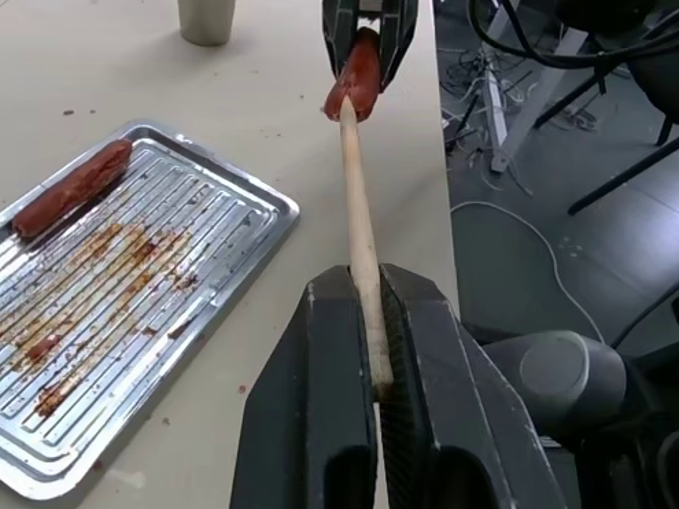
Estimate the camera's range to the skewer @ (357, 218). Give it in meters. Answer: 0.117 m
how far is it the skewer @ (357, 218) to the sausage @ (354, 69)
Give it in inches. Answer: 5.2 in
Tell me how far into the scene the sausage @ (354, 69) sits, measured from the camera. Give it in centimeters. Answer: 22.7 cm
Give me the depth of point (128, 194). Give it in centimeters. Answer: 33.9 cm
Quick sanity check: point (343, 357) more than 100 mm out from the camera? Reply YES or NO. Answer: NO
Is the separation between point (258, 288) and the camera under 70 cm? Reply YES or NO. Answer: YES
